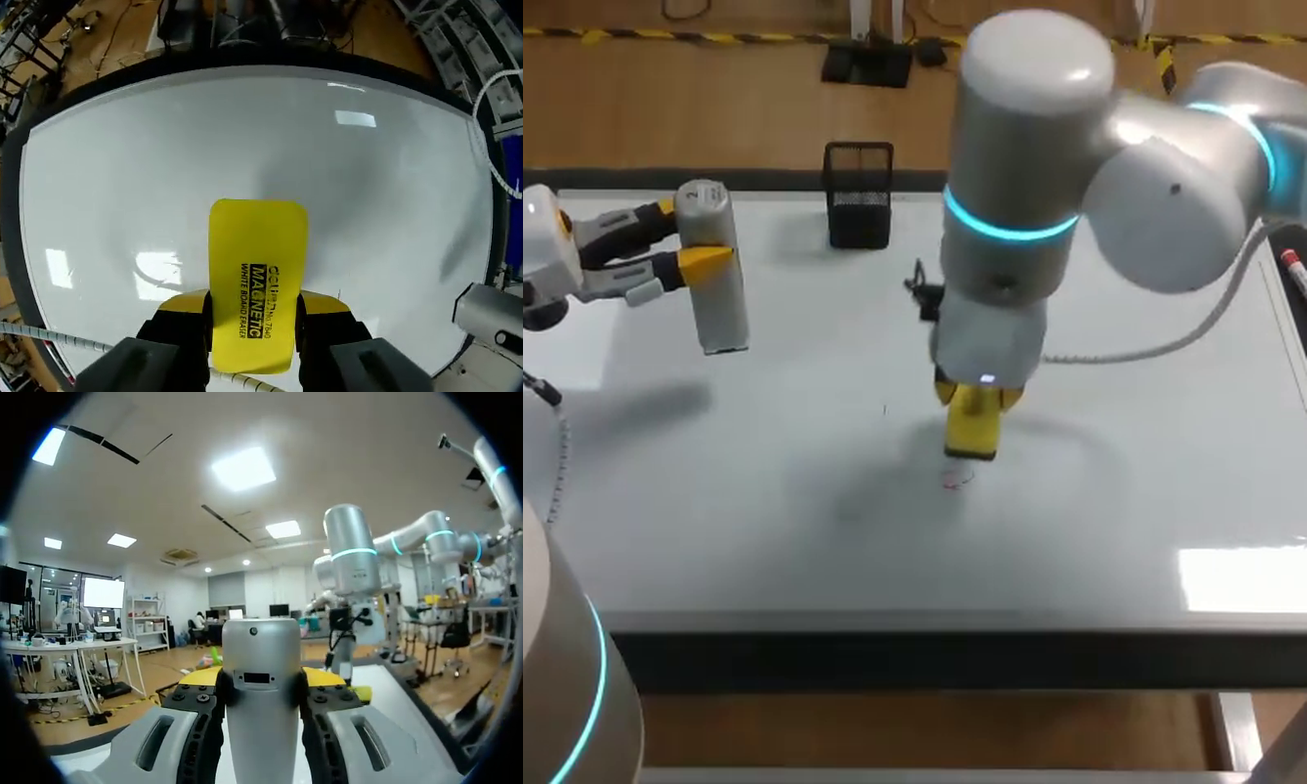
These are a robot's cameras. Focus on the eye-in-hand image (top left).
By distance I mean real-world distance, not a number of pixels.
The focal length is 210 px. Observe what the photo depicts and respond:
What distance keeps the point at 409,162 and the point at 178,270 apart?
0.282 m

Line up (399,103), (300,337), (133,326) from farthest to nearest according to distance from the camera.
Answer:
(399,103), (133,326), (300,337)

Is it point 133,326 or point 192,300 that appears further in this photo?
point 133,326

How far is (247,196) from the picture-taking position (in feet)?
0.595

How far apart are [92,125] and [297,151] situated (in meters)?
0.231

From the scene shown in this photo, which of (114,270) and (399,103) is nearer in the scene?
(114,270)

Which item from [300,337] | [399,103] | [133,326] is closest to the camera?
[300,337]

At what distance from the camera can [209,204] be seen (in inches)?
7.01

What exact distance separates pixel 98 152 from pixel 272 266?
0.699ft

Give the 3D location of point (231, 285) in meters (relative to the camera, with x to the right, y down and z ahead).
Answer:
(-0.015, 0.044, 0.094)

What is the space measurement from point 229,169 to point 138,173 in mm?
90

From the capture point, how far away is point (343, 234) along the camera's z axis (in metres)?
0.188

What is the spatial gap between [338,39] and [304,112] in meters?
1.247

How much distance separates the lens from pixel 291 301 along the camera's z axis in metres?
0.095

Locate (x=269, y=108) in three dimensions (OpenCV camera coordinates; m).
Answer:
(0.008, -0.085, 0.187)

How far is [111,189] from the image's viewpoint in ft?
0.555

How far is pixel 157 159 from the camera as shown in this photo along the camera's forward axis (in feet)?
0.576

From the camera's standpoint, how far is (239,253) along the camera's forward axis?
9.5 cm

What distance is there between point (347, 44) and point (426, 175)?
1.232 meters

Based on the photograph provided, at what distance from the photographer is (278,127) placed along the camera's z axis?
18.7cm

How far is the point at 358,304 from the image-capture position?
18.8 centimetres

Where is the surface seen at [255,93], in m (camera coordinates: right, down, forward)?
(-0.005, -0.100, 0.186)

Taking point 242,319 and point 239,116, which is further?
point 239,116
